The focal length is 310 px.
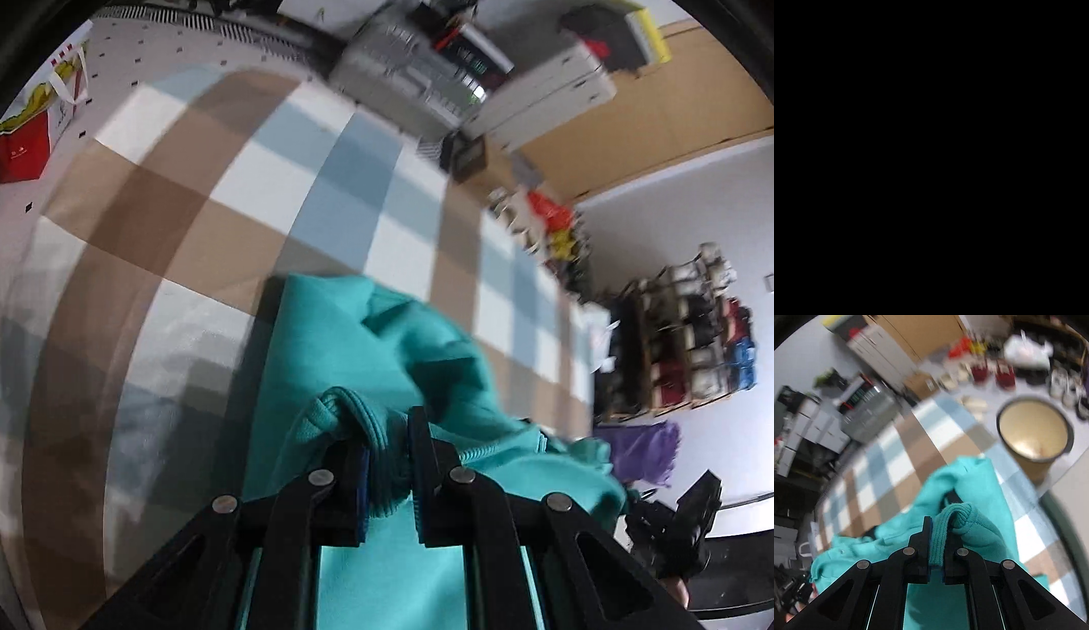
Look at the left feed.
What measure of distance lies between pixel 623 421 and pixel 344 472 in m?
1.51

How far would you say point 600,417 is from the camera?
1.13m

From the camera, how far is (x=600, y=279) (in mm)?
1564

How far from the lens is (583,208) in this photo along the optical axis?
1822mm

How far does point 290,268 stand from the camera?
6.76 inches

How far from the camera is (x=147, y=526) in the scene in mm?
93

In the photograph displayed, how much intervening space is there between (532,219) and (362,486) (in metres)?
1.58

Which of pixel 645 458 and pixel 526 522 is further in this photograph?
pixel 645 458

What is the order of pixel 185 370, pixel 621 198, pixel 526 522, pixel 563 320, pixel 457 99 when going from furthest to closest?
pixel 621 198
pixel 457 99
pixel 563 320
pixel 185 370
pixel 526 522

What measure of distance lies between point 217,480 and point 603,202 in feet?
7.83

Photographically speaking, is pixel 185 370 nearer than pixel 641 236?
Yes

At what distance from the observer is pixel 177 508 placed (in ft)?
0.35

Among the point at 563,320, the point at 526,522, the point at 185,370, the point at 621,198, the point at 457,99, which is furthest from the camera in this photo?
the point at 621,198

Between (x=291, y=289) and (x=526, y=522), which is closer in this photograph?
(x=526, y=522)

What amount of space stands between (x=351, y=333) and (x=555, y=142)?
2.00m

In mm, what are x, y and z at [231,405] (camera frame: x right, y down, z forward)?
(-79, 44, 140)

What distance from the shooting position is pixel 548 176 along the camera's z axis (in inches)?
68.91

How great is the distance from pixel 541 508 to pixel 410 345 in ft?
0.41

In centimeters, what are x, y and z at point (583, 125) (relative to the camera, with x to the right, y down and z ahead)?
(112.7, -112.6, 131.1)

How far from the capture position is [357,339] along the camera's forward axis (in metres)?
0.15

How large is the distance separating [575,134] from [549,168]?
0.34 metres

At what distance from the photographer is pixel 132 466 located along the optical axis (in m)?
0.10

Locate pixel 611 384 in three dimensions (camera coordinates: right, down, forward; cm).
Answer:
(100.3, 28.6, 111.5)
